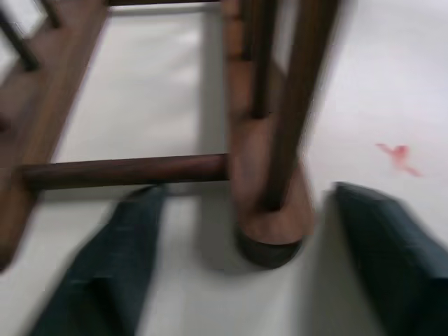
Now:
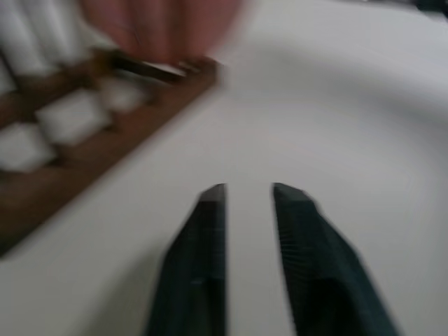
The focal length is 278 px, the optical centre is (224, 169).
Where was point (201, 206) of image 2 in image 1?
on the gripper
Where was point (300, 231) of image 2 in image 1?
on the gripper
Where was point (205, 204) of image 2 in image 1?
on the gripper
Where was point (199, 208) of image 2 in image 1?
on the gripper
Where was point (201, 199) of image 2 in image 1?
on the gripper
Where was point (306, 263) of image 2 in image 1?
on the gripper
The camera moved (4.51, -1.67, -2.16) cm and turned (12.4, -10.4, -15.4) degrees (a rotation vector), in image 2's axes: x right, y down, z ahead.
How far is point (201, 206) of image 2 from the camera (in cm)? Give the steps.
Match in image 1: it moves with the camera, so can't triangulate
Estimated depth ≈ 8.3 cm
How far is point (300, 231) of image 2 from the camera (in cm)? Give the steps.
Match in image 1: it moves with the camera, so can't triangulate
Estimated depth ≈ 7.1 cm
